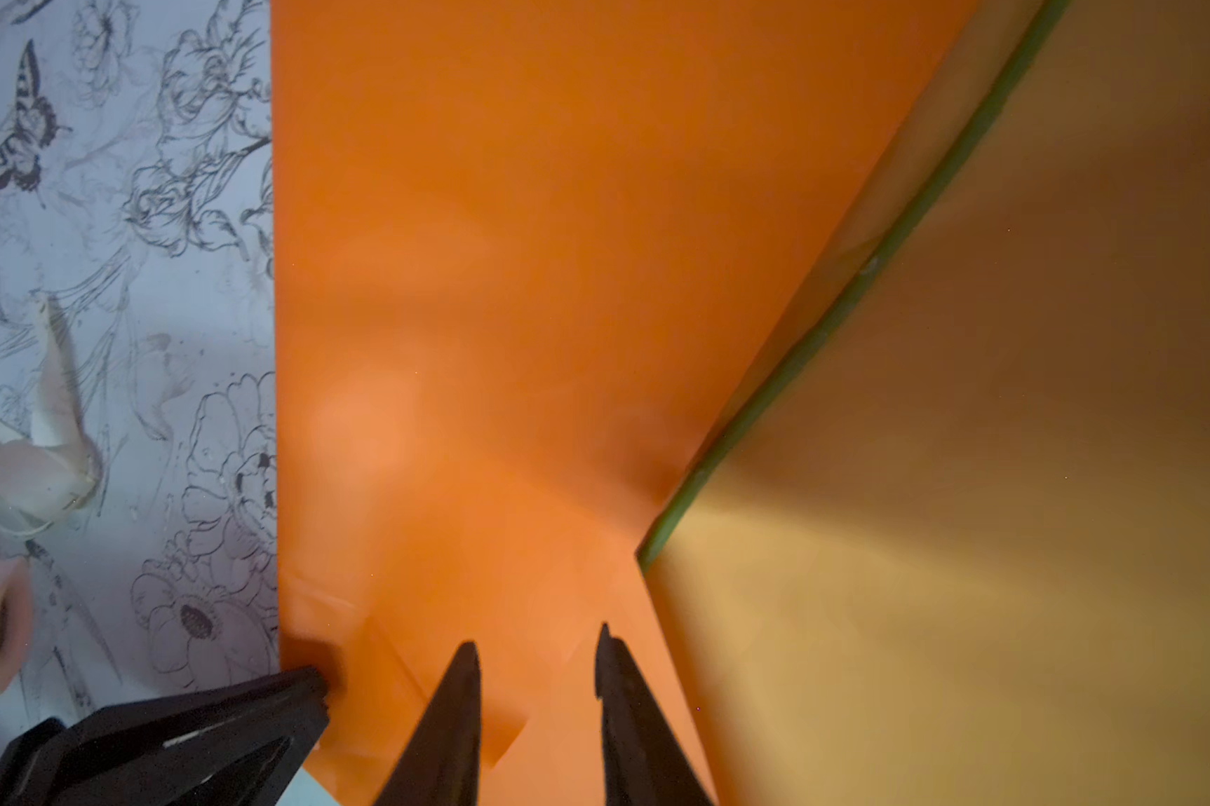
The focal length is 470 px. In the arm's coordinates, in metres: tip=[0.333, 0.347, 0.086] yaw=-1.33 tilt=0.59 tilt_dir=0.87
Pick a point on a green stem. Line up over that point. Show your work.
Green stem: pixel (898, 237)
Going straight down, the gripper lands at: (608, 559)
Error right in the picture ≈ 0.082 m
Error up in the picture ≈ 0.092 m
Picture right, in the arm's axes = (cos(yaw), sin(yaw)) = (cos(-1.33), sin(-1.33)) = (0.238, -0.971)
Picture up, in the arm's axes = (-sin(yaw), cos(yaw)) = (0.971, 0.238)
Move = error right * picture right + error up * picture up = 0.082 * (0.238, -0.971) + 0.092 * (0.971, 0.238) = (0.109, -0.058) m
New position = tip + move = (0.333, 0.347) + (0.109, -0.058) = (0.442, 0.289) m
Distance to move = sqrt(0.109^2 + (-0.058)^2) = 0.123 m
Already lined up (within 0.02 m)? 0.123 >= 0.02, so no
